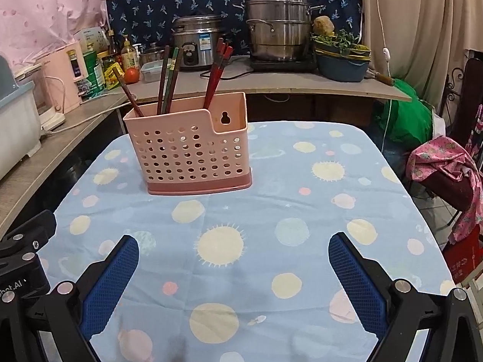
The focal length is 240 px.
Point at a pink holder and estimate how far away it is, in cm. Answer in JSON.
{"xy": [191, 150], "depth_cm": 34.6}
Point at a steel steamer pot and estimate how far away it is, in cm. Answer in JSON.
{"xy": [278, 12], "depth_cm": 74.4}
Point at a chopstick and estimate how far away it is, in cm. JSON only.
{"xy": [166, 60], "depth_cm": 33.9}
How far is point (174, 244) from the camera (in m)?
0.308
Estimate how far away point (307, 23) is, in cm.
79.4
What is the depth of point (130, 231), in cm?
33.0
